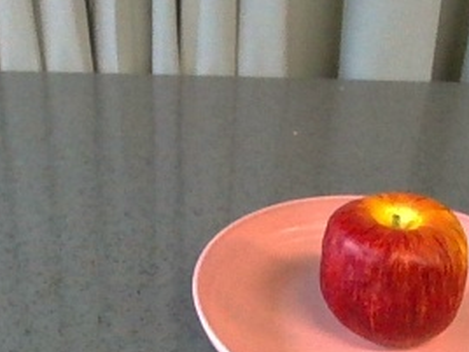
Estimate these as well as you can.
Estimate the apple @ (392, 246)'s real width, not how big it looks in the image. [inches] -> 2.5
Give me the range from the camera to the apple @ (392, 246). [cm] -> 30.5
